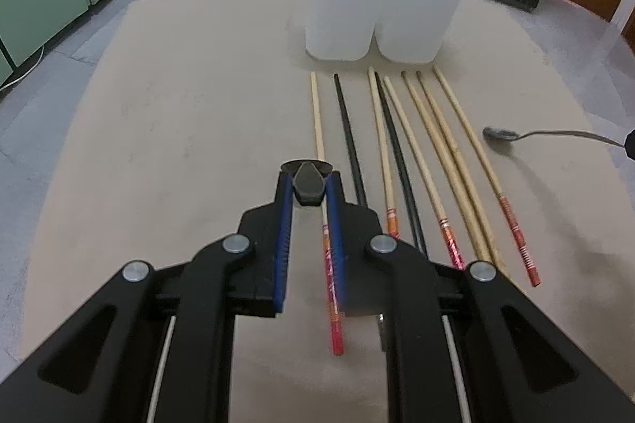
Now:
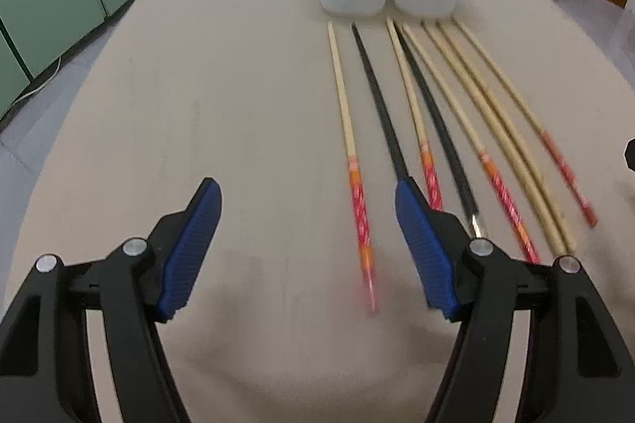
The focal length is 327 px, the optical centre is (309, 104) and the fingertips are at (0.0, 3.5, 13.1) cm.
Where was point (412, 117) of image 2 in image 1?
[382, 180]
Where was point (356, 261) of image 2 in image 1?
[326, 315]
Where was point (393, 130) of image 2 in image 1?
[363, 192]
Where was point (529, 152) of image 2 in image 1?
[486, 216]
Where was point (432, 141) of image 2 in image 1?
[399, 207]
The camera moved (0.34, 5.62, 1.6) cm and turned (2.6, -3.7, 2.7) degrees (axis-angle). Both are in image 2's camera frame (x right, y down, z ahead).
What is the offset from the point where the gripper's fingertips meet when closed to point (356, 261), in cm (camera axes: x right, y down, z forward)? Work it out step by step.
Same point in image 1: (326, 315)
Lens distortion: too large to triangulate
Depth ≈ 14.7 cm
Right of the camera ≈ 2.3 cm
Down from the camera ≈ 7.8 cm
Offset = (right, down, depth) - fingertips = (2.3, 7.8, 14.7) - (0.0, 3.5, 13.1) = (2.3, 4.3, 1.6) cm
Would closing now pinch that exact spot? no
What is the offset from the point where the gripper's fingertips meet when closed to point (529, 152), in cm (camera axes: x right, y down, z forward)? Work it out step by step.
Same point in image 1: (486, 216)
Lens distortion: too large to triangulate
Depth ≈ 18.2 cm
Right of the camera ≈ 14.8 cm
Down from the camera ≈ 3.3 cm
Offset = (right, down, depth) - fingertips = (14.8, 3.3, 18.2) - (0.0, 3.5, 13.1) = (14.8, -0.2, 5.1) cm
Would closing now pinch that exact spot? no
